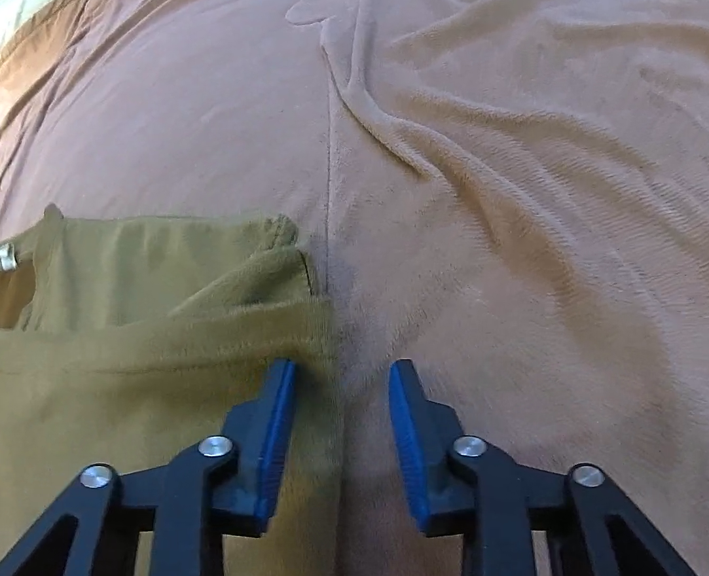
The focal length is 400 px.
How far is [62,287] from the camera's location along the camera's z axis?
0.20 m

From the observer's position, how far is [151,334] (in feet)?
0.49

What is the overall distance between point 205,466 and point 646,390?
0.446 feet

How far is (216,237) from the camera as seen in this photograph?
0.19 m

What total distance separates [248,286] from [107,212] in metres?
0.15

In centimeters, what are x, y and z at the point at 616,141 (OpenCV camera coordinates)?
(11.6, -6.3, 15.1)

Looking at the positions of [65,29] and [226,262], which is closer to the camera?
[226,262]

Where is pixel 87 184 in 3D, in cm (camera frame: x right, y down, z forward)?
(-19.6, -7.4, 25.6)

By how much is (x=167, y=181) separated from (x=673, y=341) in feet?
0.87

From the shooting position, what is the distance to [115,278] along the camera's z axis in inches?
7.58

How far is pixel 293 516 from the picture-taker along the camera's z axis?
0.13 m

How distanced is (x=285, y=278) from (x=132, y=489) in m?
0.11

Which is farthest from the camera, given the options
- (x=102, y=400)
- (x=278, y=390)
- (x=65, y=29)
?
(x=65, y=29)

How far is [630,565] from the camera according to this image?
5.1cm

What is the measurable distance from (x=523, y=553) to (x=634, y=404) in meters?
0.09

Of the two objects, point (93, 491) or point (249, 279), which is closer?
point (93, 491)

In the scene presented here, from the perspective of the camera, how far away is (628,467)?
0.354 feet

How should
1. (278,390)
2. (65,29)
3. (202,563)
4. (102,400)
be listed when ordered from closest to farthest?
(202,563) → (278,390) → (102,400) → (65,29)

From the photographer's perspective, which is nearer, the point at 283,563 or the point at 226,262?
the point at 283,563

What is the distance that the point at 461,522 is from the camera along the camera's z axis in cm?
7.1

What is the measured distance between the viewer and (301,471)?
131mm

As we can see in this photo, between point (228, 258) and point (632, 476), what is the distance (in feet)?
0.61

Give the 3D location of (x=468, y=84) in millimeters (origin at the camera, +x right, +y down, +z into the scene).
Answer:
(60, -104, 193)
